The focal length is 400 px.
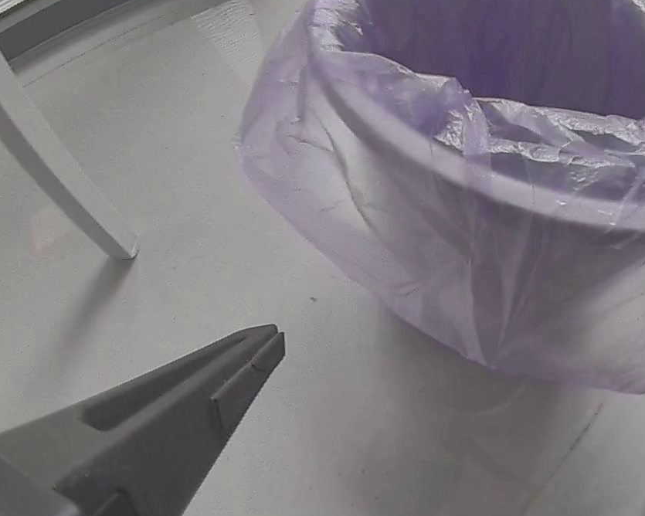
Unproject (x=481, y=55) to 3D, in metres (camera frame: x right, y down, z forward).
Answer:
(0.099, -0.129, 0.219)

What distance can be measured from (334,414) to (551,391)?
0.159m

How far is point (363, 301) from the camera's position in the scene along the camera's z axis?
0.341 metres

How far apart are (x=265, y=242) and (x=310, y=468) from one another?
0.191 m

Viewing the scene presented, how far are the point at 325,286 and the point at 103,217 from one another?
0.202 meters

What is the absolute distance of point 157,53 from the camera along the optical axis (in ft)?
1.813

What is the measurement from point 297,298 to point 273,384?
71mm

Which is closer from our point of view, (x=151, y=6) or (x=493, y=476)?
(x=493, y=476)

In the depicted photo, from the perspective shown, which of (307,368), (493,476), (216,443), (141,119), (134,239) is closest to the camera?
(216,443)

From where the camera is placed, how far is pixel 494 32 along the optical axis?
0.686 ft

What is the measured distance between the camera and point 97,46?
58.7cm

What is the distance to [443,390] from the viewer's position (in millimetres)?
295

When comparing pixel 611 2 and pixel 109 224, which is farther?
pixel 109 224

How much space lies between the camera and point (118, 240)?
1.233 ft

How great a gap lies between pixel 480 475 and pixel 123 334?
30.5 centimetres

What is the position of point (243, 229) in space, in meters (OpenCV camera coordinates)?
(-0.075, -0.025, 0.394)

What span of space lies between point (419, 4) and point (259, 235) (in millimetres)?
256

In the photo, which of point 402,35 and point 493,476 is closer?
point 402,35

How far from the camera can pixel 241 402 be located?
3.84 inches

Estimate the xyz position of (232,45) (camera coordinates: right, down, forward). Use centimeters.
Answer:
(-14.6, -29.0, 53.4)

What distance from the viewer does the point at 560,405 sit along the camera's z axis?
0.262m

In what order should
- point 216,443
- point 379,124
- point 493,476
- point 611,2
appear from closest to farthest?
1. point 216,443
2. point 379,124
3. point 611,2
4. point 493,476

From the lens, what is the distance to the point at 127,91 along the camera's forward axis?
1.713 feet
